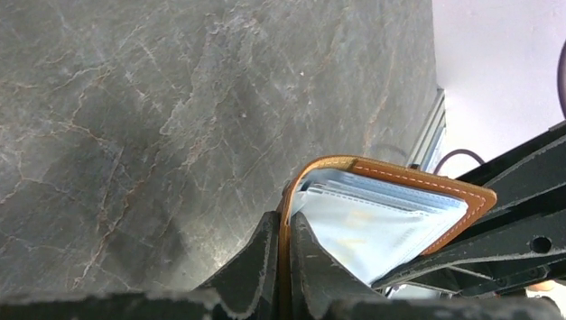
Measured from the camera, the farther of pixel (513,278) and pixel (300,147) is pixel (300,147).
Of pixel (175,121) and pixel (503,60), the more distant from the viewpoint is pixel (503,60).
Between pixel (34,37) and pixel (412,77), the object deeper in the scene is pixel (412,77).
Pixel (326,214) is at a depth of 0.151 meters.
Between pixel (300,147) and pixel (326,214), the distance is 0.141 meters.
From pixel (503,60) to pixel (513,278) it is 0.512 meters.
